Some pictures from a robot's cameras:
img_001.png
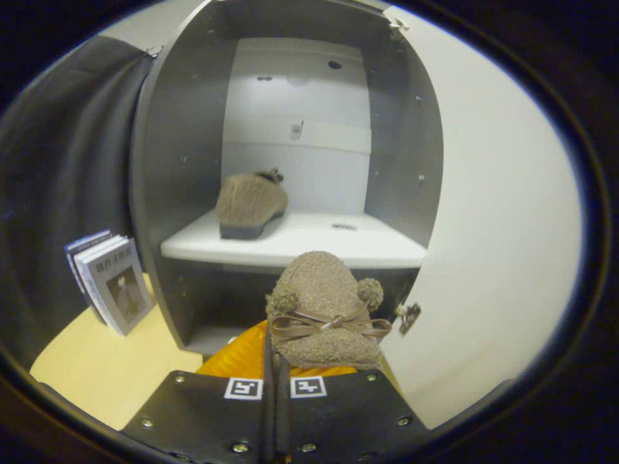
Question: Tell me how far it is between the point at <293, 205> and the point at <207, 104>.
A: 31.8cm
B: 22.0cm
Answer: A

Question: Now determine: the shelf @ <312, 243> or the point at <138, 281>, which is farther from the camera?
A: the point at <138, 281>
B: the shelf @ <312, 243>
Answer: A

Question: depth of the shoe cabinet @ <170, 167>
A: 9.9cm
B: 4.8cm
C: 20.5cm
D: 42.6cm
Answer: C

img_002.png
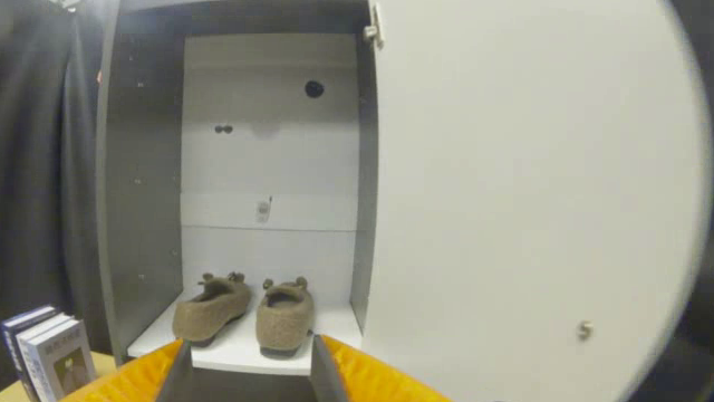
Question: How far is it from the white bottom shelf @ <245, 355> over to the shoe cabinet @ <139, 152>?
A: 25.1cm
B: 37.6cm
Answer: B

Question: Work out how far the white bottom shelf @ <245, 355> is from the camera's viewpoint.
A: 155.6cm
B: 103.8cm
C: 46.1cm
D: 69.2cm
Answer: C

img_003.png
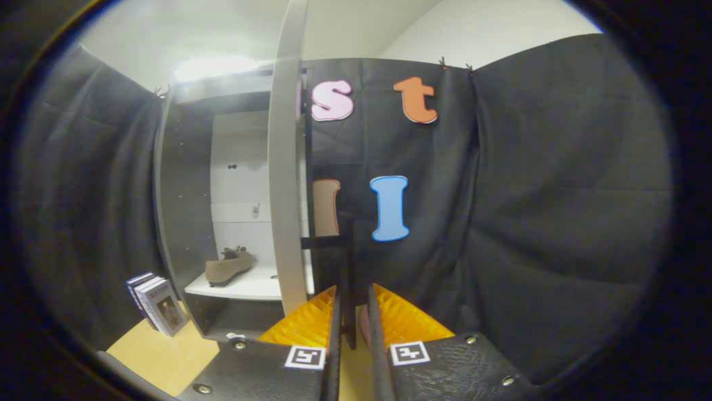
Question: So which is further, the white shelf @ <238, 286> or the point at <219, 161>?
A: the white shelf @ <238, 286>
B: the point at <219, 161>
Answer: B

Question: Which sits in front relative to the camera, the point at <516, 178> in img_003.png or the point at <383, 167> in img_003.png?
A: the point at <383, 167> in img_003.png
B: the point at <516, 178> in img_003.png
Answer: B

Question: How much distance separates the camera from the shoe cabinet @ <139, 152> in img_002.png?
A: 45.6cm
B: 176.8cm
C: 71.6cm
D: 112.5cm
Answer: A

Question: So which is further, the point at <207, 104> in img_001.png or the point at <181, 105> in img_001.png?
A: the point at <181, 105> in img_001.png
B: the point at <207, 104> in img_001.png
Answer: B

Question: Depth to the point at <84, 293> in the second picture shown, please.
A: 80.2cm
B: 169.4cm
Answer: A

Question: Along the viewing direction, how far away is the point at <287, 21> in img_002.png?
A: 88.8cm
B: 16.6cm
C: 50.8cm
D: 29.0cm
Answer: C

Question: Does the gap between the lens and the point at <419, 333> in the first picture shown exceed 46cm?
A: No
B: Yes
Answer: A

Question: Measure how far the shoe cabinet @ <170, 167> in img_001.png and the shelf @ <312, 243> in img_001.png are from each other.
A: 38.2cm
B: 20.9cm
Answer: B

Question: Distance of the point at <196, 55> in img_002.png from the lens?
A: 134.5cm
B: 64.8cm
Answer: B

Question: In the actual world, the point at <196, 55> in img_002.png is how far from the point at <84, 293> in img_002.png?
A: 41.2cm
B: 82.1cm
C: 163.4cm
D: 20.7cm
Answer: B

